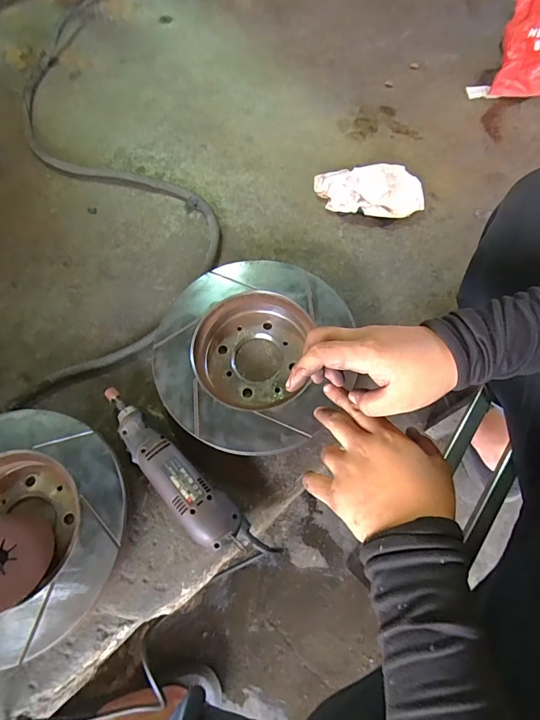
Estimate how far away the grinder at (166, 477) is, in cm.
45.8
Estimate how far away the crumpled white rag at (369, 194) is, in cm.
59.3
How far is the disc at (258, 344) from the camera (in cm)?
50.1
